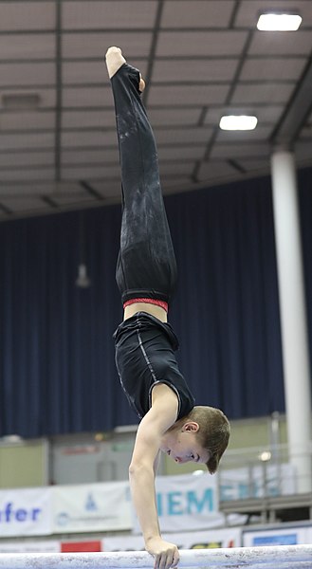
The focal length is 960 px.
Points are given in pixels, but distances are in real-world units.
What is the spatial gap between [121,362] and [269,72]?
980 centimetres

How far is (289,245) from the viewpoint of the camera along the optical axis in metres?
14.9

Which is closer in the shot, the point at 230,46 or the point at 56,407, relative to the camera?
the point at 230,46

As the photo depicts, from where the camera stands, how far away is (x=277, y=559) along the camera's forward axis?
12.7ft

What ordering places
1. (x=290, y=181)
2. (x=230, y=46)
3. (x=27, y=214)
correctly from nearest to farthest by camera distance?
1. (x=230, y=46)
2. (x=290, y=181)
3. (x=27, y=214)

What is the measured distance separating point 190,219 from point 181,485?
19.3 ft

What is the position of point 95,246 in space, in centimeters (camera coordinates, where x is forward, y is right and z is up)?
(1827, -115, 73)

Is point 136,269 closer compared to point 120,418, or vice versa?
point 136,269

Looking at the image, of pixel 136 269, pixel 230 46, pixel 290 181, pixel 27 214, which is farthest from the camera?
pixel 27 214

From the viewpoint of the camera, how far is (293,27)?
1245cm

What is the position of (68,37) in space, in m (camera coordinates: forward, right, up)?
(12.45, -1.13, 3.20)

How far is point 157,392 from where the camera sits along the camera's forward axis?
4.27 m

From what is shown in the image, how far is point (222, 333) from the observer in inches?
666

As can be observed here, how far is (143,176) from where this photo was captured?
16.1ft

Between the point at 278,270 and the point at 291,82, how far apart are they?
3195 mm

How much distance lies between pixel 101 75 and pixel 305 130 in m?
3.99

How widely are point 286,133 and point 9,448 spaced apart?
785 centimetres

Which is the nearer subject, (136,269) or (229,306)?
(136,269)

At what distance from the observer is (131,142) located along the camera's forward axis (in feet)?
16.3

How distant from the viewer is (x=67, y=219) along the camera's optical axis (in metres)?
18.6

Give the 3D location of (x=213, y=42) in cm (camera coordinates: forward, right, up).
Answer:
(1277, 77, 322)

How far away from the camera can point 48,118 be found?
14.6 metres

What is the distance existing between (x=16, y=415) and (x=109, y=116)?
625 centimetres
